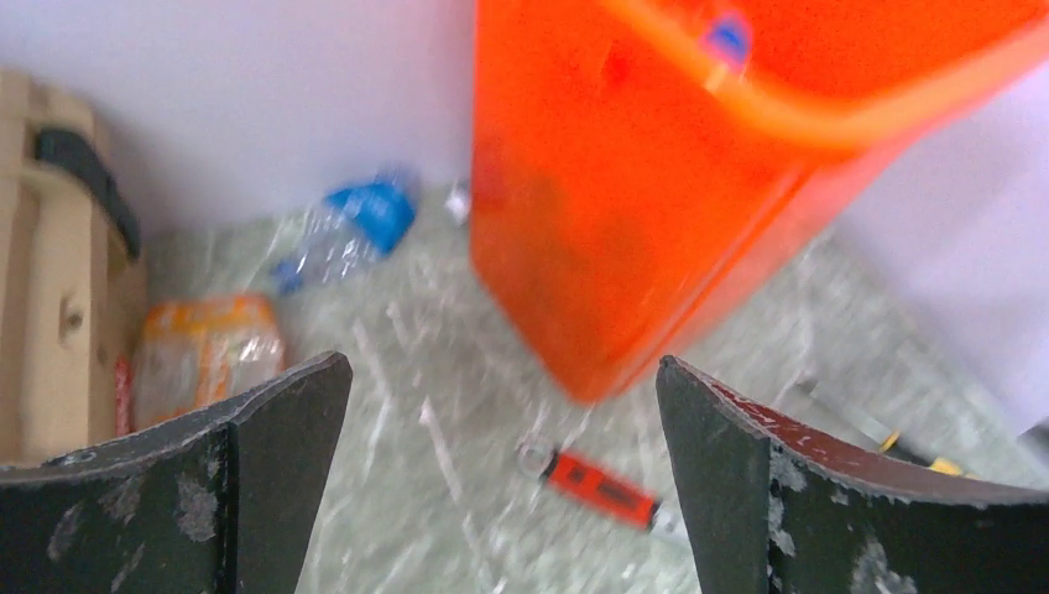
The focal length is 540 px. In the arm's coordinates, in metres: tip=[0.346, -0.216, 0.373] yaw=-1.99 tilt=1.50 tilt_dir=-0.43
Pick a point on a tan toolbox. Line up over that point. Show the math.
Tan toolbox: at (71, 281)
Spot straight below the gripper: (442, 568)
Gap right in the picture ≈ -0.254 m
Gap up in the picture ≈ 0.125 m
Picture right, in the arm's axes = (cos(yaw), sin(yaw)) = (cos(-1.99), sin(-1.99)) = (-0.407, -0.913)
Picture up, in the arm's axes = (-sin(yaw), cos(yaw)) = (0.913, -0.407)
Move = gap right × picture right + gap up × picture up = -0.254 × (-0.407, -0.913) + 0.125 × (0.913, -0.407) = (0.218, 0.181) m
Target = tip + move = (0.346, -0.216) + (0.218, 0.181) = (0.564, -0.035) m
Length of the move = √(0.218² + 0.181²) = 0.283 m
Lined up before moving (within 0.02 m)? 0.283 ≥ 0.02, so no
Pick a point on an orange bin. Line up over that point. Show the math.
Orange bin: at (679, 147)
Spot straight below the gripper: (442, 568)
Gap right in the picture ≈ 0.087 m
Gap up in the picture ≈ 0.142 m
Picture right, in the arm's axes = (cos(yaw), sin(yaw)) = (cos(-1.99), sin(-1.99)) = (-0.407, -0.913)
Picture up, in the arm's axes = (-sin(yaw), cos(yaw)) = (0.913, -0.407)
Move = gap right × picture right + gap up × picture up = 0.087 × (-0.407, -0.913) + 0.142 × (0.913, -0.407) = (0.094, -0.137) m
Target = tip + move = (0.346, -0.216) + (0.094, -0.137) = (0.440, -0.353) m
Length of the move = √(0.094² + (-0.137)²) = 0.166 m
Lined up before moving (within 0.02 m)? 0.166 ≥ 0.02, so no
